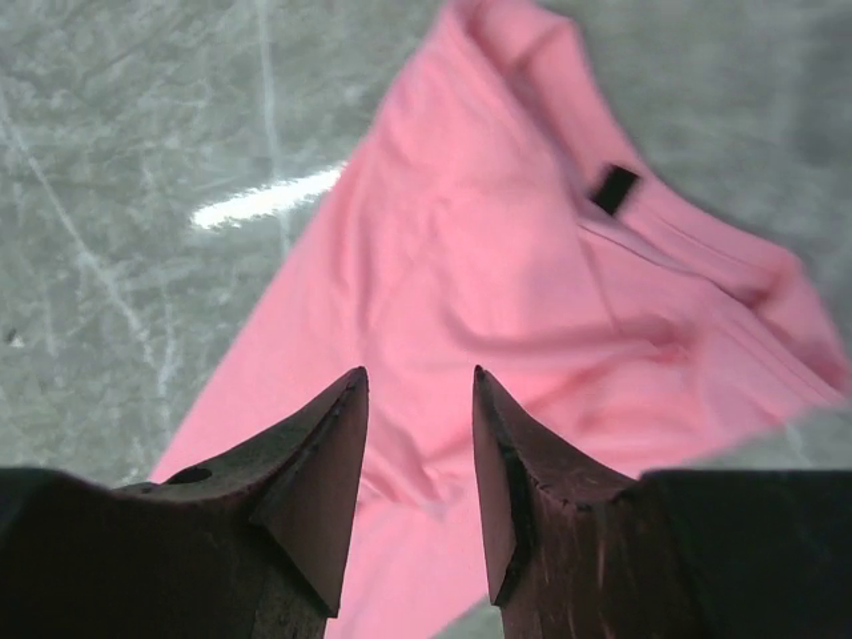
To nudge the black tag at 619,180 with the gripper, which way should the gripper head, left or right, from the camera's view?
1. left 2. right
2.
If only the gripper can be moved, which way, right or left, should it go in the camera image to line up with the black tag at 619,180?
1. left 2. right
2.
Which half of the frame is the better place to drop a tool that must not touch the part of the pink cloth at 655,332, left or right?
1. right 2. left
2.
